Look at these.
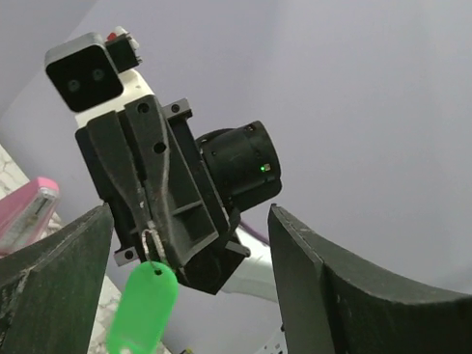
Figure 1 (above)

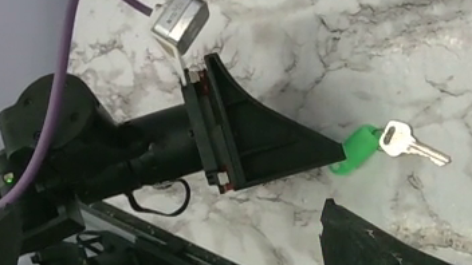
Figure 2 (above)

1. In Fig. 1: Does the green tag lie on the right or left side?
left
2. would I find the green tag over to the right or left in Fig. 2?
right
